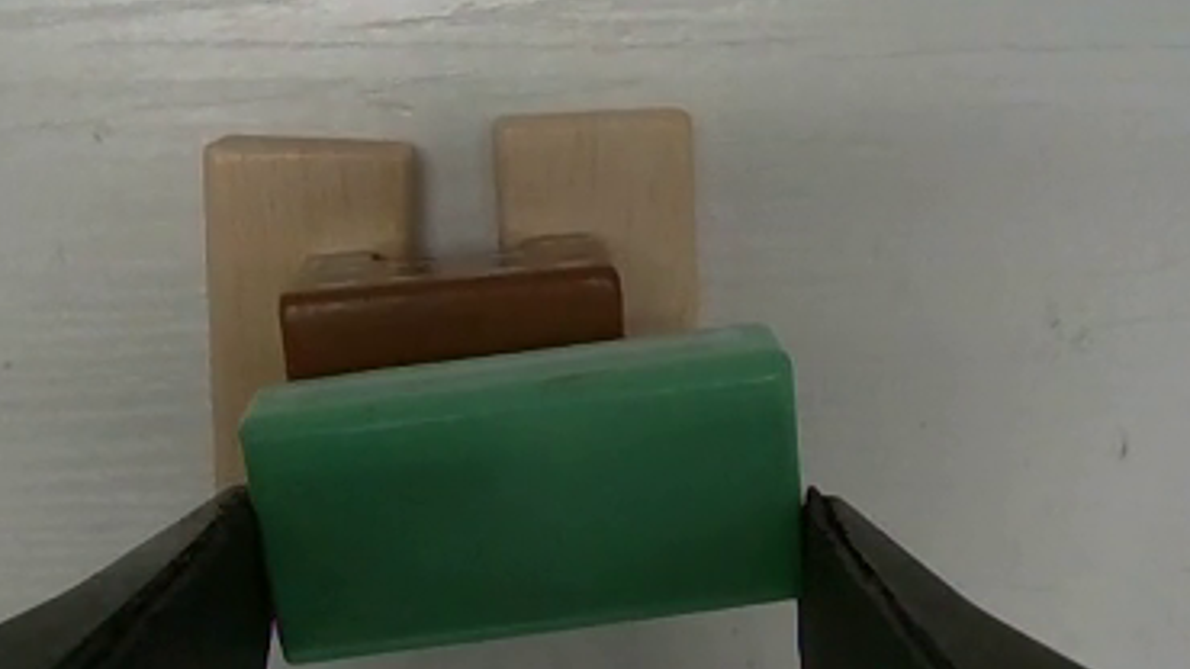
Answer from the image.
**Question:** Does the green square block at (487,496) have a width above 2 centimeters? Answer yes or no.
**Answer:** Yes

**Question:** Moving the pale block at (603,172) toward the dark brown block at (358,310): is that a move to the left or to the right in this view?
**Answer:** Left

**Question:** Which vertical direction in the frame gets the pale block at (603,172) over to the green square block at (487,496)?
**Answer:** Down

